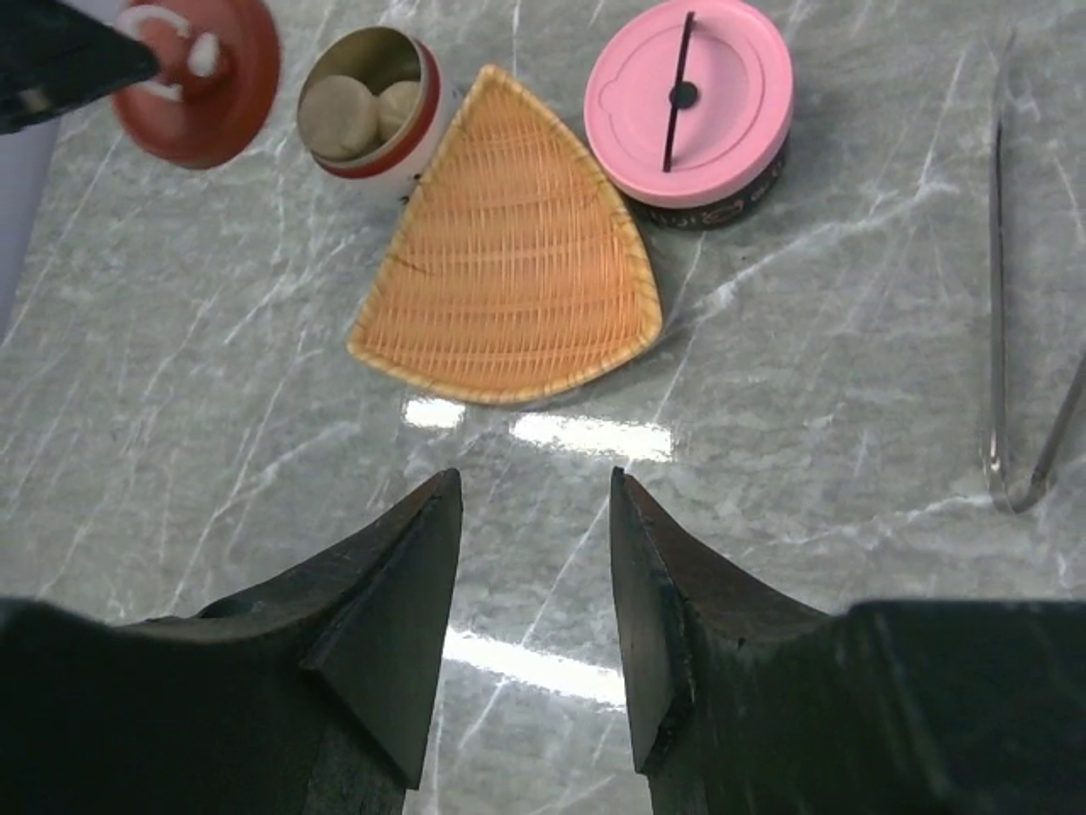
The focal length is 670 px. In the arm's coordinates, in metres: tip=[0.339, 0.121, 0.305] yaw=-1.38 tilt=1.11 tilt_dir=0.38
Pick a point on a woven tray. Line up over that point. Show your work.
Woven tray: pixel (515, 292)
Where the gripper would land: (719, 521)
Error right in the image ≈ -0.137 m
Error up in the image ≈ 0.165 m
Image right, in the arm's axes = (cos(yaw), sin(yaw)) = (cos(-1.38), sin(-1.38)) = (0.190, -0.982)
Image up, in the arm's axes = (-sin(yaw), cos(yaw)) = (0.982, 0.190)
Move = error right * image right + error up * image up = -0.137 * (0.190, -0.982) + 0.165 * (0.982, 0.190) = (0.136, 0.166) m
Goal = tip + move = (0.339, 0.121) + (0.136, 0.166) = (0.475, 0.287) m
Distance to move = sqrt(0.136^2 + 0.166^2) = 0.215 m
Lined up before the move (within 0.02 m)? 0.215 >= 0.02, so no
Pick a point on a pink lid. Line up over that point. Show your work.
Pink lid: pixel (730, 134)
Where the gripper would land: (719, 521)
Error right in the image ≈ 0.027 m
Error up in the image ≈ 0.216 m
Image right, in the arm's axes = (cos(yaw), sin(yaw)) = (cos(-1.38), sin(-1.38)) = (0.190, -0.982)
Image up, in the arm's axes = (-sin(yaw), cos(yaw)) = (0.982, 0.190)
Move = error right * image right + error up * image up = 0.027 * (0.190, -0.982) + 0.216 * (0.982, 0.190) = (0.217, 0.015) m
Goal = tip + move = (0.339, 0.121) + (0.217, 0.015) = (0.556, 0.136) m
Distance to move = sqrt(0.217^2 + 0.015^2) = 0.218 m
Lined up before the move (within 0.02 m)? 0.218 >= 0.02, so no
